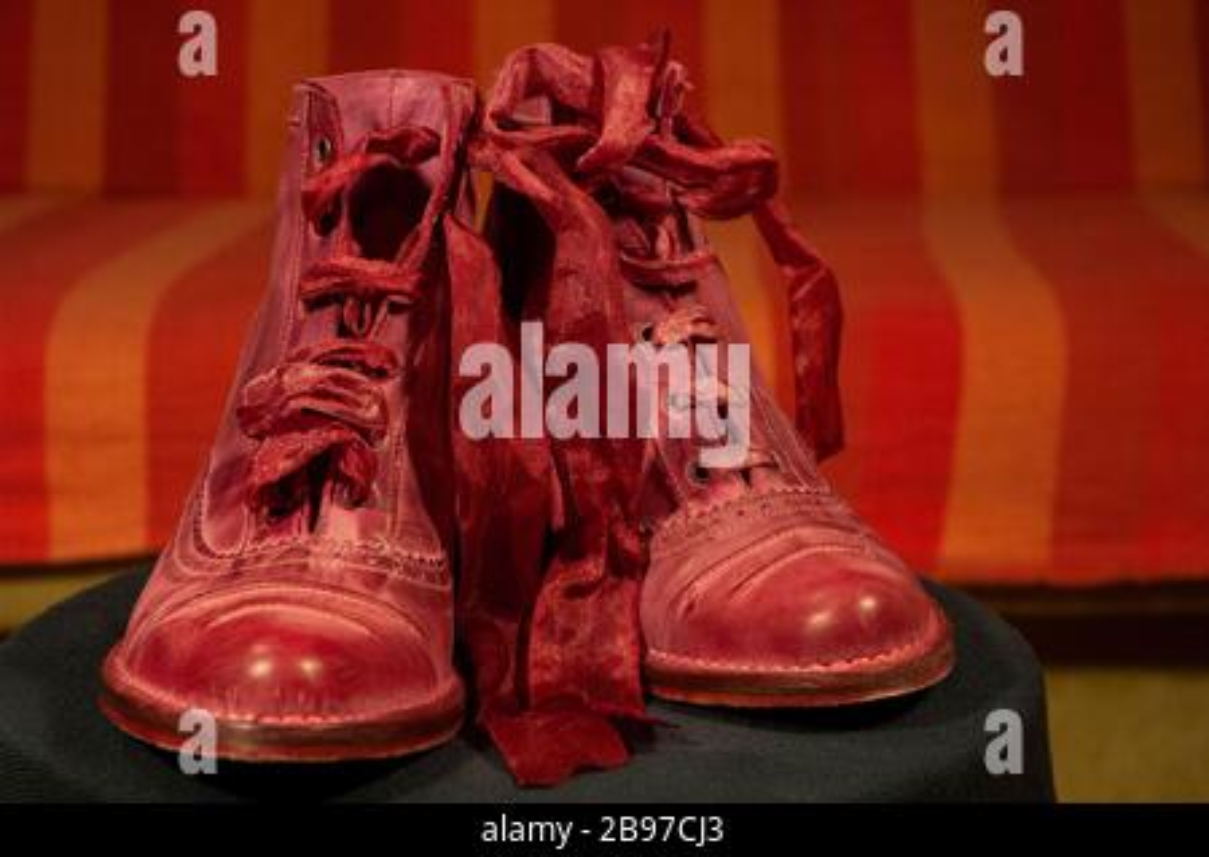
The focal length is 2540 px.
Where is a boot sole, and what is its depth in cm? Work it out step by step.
Location: (291, 734)
Opposite edges: (103, 713), (455, 734)
Span in the image = sqrt((455 - 103)^2 + (734 - 713)^2) = 353 px
Actual span: about 9.6 cm
Depth = focal length * actual span / span in the image = 2540 * 9.6 / 353 = 69.1 cm
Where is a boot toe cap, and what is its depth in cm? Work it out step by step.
Location: (283, 662)
Opposite edges: (122, 656), (436, 667)
Span in the image = sqrt((436 - 122)^2 + (667 - 656)^2) = 314 px
Actual span: about 8.6 cm
Depth = focal length * actual span / span in the image = 2540 * 8.6 / 314 = 69.6 cm
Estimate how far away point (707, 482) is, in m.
0.783
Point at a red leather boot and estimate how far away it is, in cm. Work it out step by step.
Location: (323, 460)
Opposite edges: (264, 756), (404, 73)
Span in the image = sqrt((404 - 264)^2 + (756 - 73)^2) = 697 px
Actual span: about 20.7 cm
Depth = focal length * actual span / span in the image = 2540 * 20.7 / 697 = 75.4 cm
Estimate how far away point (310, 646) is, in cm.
69.5
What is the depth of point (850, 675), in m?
0.724
